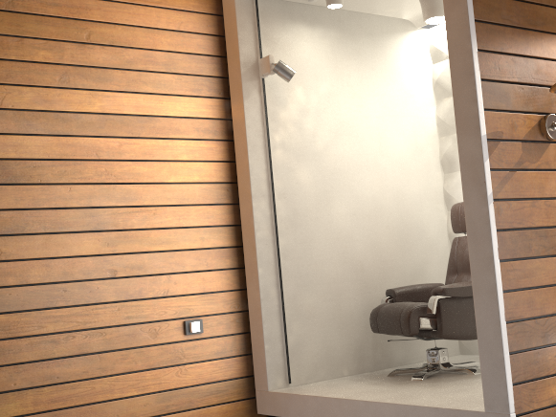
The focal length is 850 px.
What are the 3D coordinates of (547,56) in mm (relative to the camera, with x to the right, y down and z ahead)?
(1291, -726, 3992)

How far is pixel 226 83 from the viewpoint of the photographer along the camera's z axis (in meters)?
5.39

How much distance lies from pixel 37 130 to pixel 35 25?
1.92ft

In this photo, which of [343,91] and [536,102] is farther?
[343,91]

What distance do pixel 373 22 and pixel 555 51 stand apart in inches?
82.1

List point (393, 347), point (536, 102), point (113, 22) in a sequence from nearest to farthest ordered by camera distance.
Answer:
point (536, 102)
point (113, 22)
point (393, 347)

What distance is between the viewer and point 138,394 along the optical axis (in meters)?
4.82

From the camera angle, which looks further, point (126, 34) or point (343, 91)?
point (343, 91)

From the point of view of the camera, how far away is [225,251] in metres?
5.25

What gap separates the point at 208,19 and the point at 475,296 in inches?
104

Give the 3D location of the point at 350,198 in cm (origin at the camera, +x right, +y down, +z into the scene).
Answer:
(49, -7, 562)

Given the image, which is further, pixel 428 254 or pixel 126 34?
pixel 428 254

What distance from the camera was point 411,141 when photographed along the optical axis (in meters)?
6.00

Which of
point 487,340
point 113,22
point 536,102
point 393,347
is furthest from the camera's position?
point 393,347

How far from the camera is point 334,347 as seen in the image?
5.40 metres

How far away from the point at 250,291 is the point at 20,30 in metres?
1.98

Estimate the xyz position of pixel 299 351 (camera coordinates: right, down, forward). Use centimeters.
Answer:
(13, 89, 524)

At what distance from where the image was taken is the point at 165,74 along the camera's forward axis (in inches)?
203

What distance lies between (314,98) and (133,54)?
3.96 ft

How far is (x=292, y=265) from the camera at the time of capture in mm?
5292

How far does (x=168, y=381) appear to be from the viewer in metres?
4.93

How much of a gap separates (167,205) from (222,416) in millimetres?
1307

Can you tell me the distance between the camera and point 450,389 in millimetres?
4420
